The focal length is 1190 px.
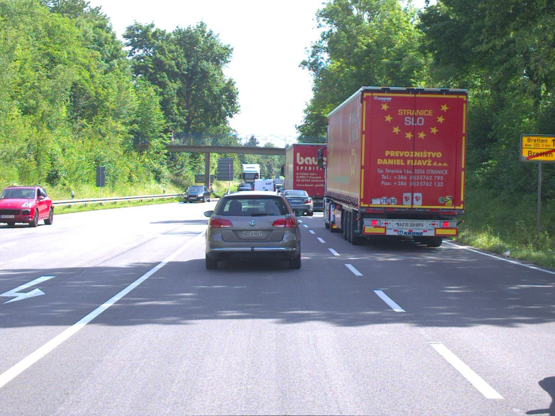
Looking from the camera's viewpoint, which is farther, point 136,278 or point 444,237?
point 444,237

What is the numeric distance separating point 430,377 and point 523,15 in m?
17.7

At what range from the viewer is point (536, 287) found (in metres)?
18.6

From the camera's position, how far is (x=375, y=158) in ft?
92.8

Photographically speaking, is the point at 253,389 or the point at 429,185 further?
the point at 429,185

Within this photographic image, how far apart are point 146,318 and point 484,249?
58.1 ft

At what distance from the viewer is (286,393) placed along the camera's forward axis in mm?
9022

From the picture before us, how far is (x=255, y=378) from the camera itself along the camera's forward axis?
978 cm

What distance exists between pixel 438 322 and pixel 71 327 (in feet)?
13.6

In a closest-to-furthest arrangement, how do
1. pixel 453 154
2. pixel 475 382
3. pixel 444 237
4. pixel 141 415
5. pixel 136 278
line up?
pixel 141 415
pixel 475 382
pixel 136 278
pixel 453 154
pixel 444 237

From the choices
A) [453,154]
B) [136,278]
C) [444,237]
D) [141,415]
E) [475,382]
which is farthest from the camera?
[444,237]

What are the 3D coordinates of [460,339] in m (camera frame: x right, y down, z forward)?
(1.88, 1.34, 12.19)

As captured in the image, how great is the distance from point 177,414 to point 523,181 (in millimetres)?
40438

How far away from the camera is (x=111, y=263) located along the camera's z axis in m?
23.8

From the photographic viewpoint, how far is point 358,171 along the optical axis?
33151 mm

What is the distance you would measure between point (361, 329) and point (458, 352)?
1.88 m

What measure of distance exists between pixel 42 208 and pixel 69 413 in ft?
139

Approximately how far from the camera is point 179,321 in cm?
1369

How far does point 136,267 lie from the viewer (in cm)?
2267

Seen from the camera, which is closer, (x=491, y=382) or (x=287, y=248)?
(x=491, y=382)

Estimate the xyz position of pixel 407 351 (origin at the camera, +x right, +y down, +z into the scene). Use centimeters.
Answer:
(124, 136, 1135)

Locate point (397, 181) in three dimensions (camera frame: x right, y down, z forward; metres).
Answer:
(2.86, -0.62, 28.31)

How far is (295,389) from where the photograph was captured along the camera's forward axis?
9122mm
